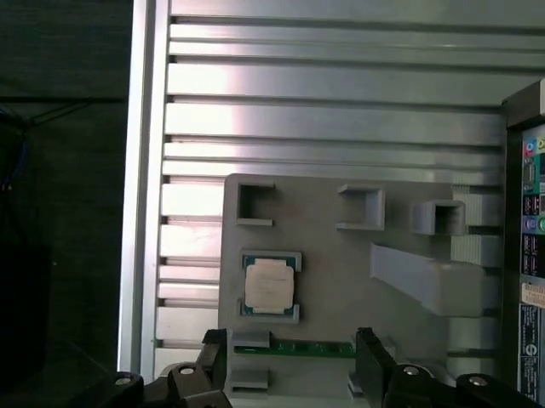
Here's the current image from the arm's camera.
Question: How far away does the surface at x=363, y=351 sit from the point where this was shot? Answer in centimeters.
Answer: 13.7 centimeters

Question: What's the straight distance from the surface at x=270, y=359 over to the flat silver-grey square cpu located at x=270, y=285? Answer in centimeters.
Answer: 7.4 centimeters

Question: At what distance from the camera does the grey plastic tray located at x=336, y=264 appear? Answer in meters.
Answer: 0.320 meters

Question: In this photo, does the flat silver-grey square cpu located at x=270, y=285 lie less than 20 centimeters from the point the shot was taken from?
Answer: No

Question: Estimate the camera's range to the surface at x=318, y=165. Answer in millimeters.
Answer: 331 millimeters

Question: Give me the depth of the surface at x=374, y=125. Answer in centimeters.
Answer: 33.1 centimeters

